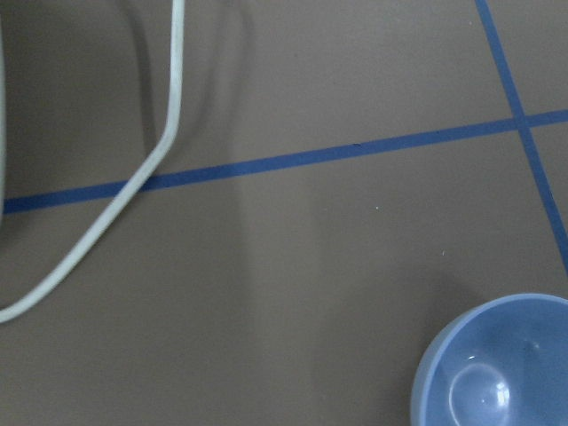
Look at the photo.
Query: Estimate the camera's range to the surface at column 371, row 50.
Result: 0.315m
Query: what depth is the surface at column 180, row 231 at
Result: 0.270m
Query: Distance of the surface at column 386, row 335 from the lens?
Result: 0.270m
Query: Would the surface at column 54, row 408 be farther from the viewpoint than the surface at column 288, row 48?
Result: no
